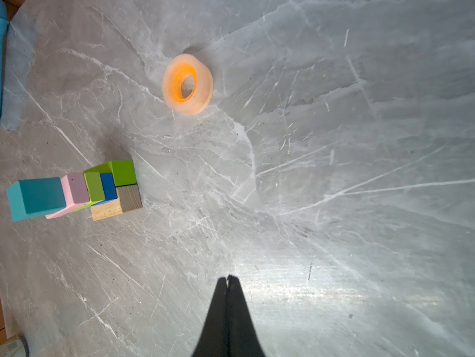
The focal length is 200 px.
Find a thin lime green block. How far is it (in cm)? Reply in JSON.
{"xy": [120, 167], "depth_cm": 24.4}
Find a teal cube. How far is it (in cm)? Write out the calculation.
Position in the image: (35, 196)
Opposite edges: (32, 179), (40, 216)
Size in the image = √((40 - 32)² + (216 - 179)²) = 38 px
Physical size ≈ 3.2 cm
Depth = focal length × physical size / size in the image = 200 × 3.2 / 38 = 16.8 cm
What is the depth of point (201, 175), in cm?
21.6
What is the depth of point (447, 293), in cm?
13.5
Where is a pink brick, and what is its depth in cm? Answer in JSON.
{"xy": [75, 190], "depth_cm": 19.7}
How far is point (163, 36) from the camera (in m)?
0.23
